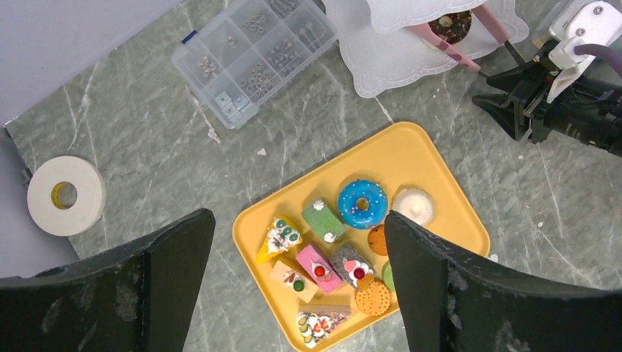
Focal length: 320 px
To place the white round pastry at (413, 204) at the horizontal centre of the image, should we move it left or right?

left

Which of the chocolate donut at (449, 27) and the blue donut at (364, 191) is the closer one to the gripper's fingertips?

the blue donut

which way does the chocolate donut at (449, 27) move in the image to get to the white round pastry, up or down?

down

